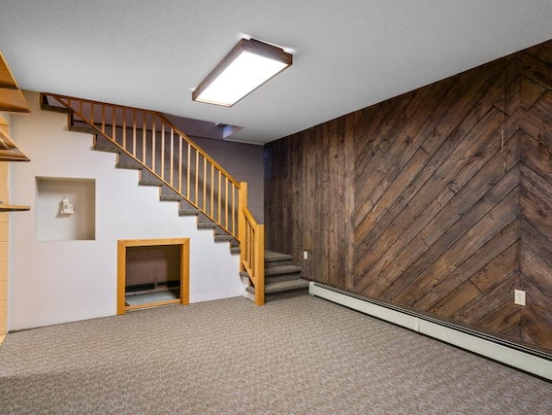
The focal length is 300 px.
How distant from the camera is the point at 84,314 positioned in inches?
130

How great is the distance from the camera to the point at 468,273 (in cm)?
263

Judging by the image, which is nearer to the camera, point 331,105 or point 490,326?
point 490,326

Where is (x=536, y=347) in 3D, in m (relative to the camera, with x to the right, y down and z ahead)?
(1.91, 1.02, 2.20)

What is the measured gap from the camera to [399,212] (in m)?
3.21

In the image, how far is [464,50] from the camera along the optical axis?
2289 mm

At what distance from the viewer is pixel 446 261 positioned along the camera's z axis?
279cm

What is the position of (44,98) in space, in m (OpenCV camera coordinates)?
(-2.58, -1.21, 3.37)

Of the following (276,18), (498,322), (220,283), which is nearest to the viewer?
(276,18)

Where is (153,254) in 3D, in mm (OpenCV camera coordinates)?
(-1856, 708, 4597)

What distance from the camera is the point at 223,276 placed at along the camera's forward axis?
4.11 meters

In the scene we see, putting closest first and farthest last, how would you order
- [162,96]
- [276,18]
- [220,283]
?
[276,18], [162,96], [220,283]

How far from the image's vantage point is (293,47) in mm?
2269

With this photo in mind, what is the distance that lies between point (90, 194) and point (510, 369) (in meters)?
4.53

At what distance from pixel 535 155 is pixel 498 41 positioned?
0.87m

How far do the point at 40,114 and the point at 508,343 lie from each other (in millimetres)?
4749

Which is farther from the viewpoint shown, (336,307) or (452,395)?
(336,307)

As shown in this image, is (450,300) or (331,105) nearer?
(450,300)

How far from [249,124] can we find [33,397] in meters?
3.55

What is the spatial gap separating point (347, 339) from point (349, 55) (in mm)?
2451

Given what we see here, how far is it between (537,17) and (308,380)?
2.80m

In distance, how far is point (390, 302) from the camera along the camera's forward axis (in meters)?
3.30

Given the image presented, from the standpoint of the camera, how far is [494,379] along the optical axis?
2.11 metres
